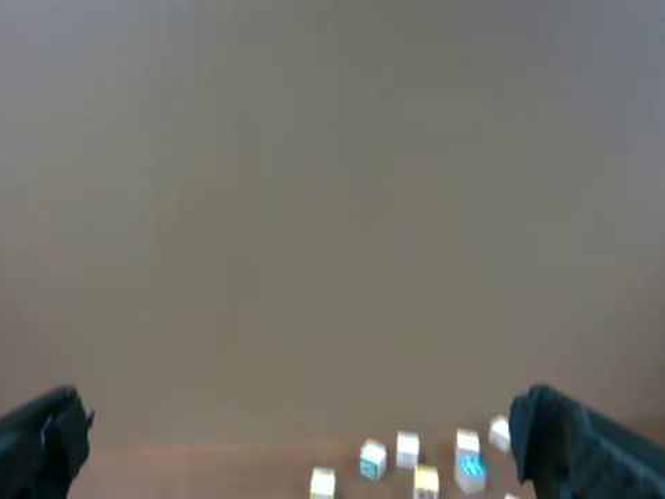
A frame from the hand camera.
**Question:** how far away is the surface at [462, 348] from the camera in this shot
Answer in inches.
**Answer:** About 27.9in from the camera.

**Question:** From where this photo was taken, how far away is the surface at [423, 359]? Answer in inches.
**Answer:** About 27.8in.

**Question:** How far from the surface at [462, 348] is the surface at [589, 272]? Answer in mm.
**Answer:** Just about 222mm.

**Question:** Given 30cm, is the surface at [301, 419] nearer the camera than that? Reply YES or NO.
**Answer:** NO

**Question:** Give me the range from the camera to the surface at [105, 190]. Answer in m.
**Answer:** Estimated at 0.562m.

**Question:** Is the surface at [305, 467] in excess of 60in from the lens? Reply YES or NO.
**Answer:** NO

